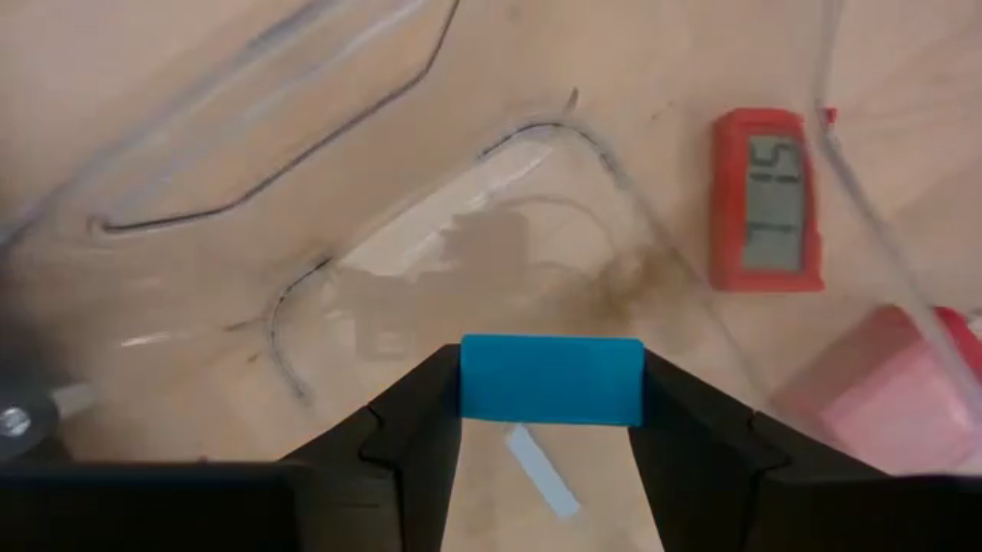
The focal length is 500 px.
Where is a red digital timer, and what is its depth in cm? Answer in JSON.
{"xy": [764, 255], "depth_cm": 17.3}
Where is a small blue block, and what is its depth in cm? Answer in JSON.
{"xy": [554, 381], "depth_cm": 9.5}
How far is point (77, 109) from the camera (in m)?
0.172
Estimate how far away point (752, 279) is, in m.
0.172
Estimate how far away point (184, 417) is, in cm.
18.1
